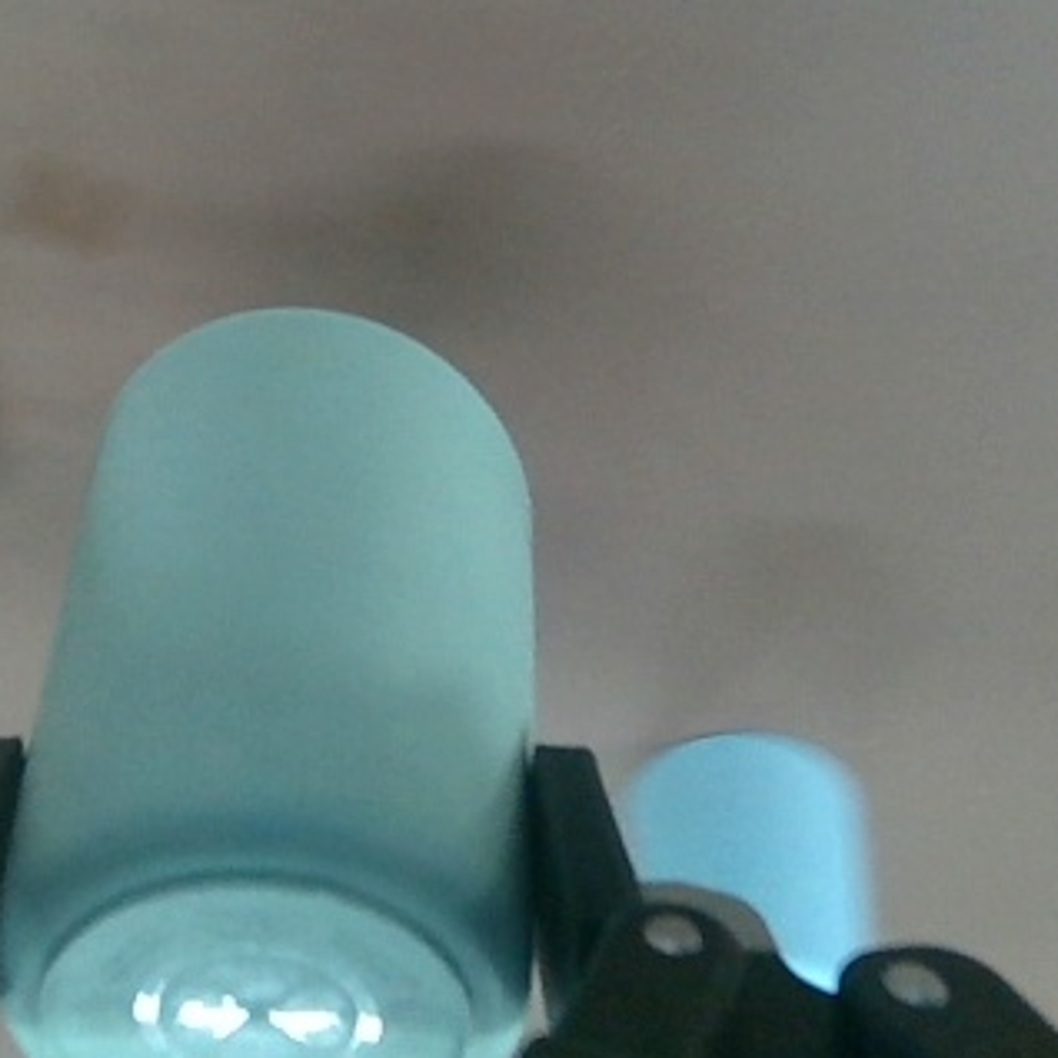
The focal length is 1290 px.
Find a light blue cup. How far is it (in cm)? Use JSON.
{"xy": [271, 933], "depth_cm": 11.6}
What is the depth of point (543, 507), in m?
0.393
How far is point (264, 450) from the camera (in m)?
0.157
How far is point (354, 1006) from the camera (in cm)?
12.0
